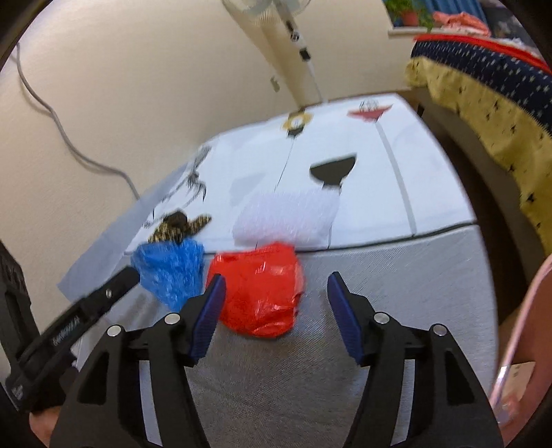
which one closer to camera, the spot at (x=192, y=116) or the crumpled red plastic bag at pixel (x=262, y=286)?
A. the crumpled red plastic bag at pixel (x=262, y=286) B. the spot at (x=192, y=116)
A. the crumpled red plastic bag at pixel (x=262, y=286)
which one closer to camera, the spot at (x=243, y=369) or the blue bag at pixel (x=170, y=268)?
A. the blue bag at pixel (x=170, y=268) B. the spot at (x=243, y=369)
B. the spot at (x=243, y=369)
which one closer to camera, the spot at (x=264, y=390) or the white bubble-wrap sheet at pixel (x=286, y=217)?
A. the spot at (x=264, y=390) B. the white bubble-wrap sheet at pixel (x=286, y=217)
A. the spot at (x=264, y=390)
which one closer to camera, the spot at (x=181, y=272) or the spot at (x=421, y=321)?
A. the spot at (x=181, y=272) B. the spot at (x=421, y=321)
B. the spot at (x=421, y=321)
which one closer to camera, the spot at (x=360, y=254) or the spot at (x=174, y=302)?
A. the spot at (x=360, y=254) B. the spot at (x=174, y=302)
A. the spot at (x=360, y=254)
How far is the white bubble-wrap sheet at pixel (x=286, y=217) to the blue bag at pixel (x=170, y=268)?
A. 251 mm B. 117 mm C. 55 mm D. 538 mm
B. 117 mm
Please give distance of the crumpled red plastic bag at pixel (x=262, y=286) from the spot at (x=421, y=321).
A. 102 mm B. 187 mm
A. 102 mm
